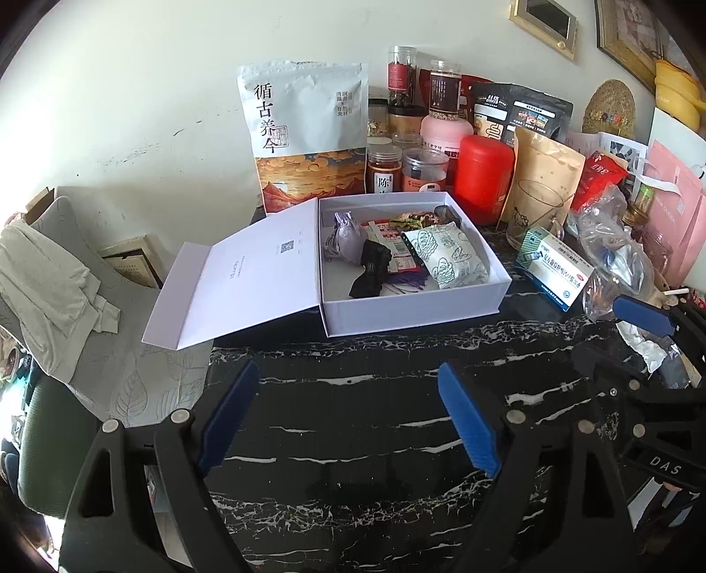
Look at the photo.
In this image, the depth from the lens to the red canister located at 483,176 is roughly 394 mm.
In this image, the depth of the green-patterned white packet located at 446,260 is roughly 315 mm.
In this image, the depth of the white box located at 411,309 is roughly 294 mm.
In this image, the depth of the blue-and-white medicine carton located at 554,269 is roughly 314 mm.
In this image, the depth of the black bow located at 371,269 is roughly 360 mm.
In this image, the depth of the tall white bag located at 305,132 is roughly 364 mm.
